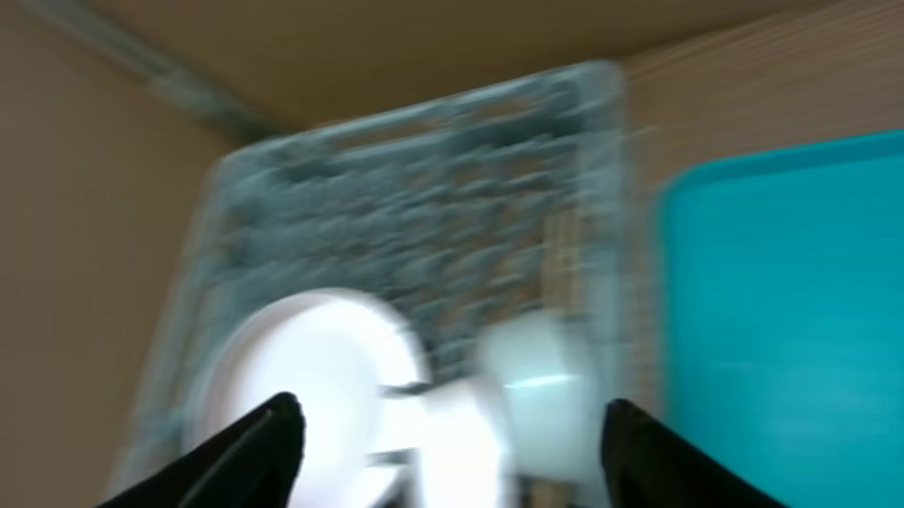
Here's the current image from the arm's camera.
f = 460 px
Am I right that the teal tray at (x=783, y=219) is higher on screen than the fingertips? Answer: Yes.
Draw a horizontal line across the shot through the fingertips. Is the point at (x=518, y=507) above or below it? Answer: In the shot, the point at (x=518, y=507) is below the fingertips.
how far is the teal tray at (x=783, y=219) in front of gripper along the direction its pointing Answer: Looks like 0.241 m.
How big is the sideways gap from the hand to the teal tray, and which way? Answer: Just about 0.242 m to the right.
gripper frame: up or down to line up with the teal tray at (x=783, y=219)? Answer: It's down.
